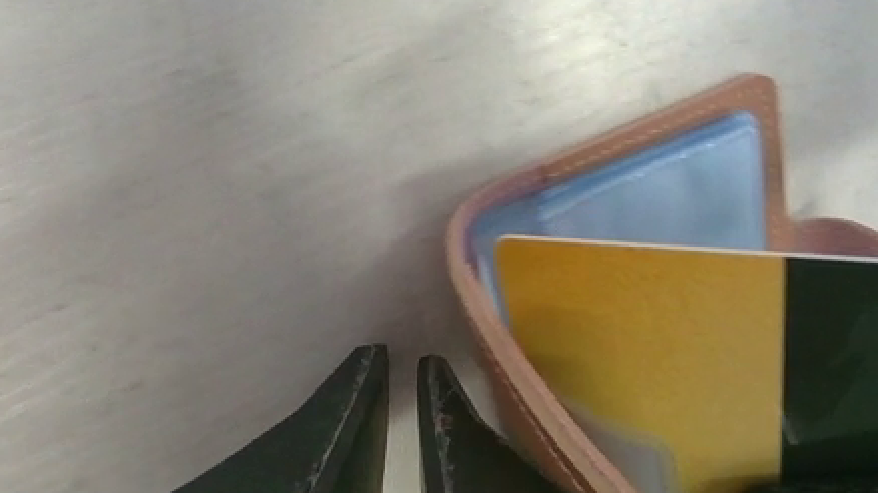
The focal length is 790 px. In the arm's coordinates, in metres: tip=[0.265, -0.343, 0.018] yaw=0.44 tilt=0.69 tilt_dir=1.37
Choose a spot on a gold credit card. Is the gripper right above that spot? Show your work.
Gold credit card: pixel (670, 373)
Going straight down, the gripper lands at: (389, 360)
Gap right in the image ≈ 0.012 m
Gap up in the image ≈ 0.023 m
Image right, in the arm's axes = (cos(yaw), sin(yaw)) = (cos(0.44), sin(0.44)) = (0.905, 0.426)
Image up, in the arm's axes = (-sin(yaw), cos(yaw)) = (-0.426, 0.905)
Move = gap right × image right + gap up × image up = 0.012 × (0.905, 0.426) + 0.023 × (-0.426, 0.905) = (0.001, 0.026) m
Target = tip + move = (0.265, -0.343) + (0.001, 0.026) = (0.266, -0.317) m
Length of the move = √(0.001² + 0.026²) = 0.026 m
Lined up (within 0.02 m)? 0.026 ≥ 0.02, so no
